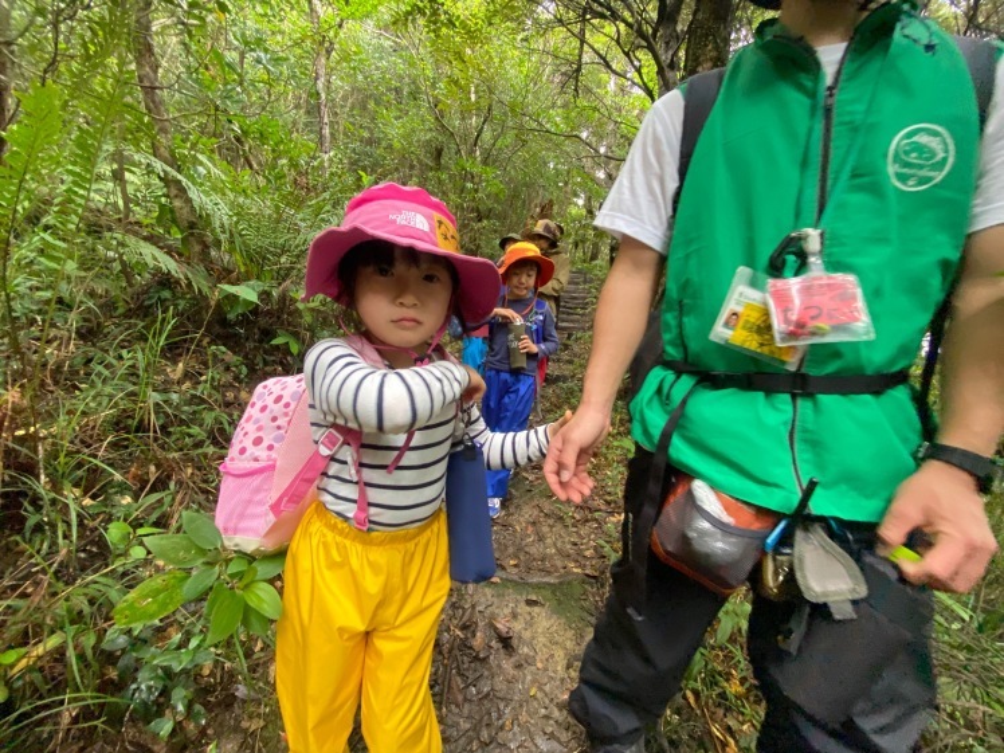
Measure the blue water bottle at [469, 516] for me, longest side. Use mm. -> 226
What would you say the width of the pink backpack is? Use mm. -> 206
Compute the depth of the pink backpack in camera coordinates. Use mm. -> 771
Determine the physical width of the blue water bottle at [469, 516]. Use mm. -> 63
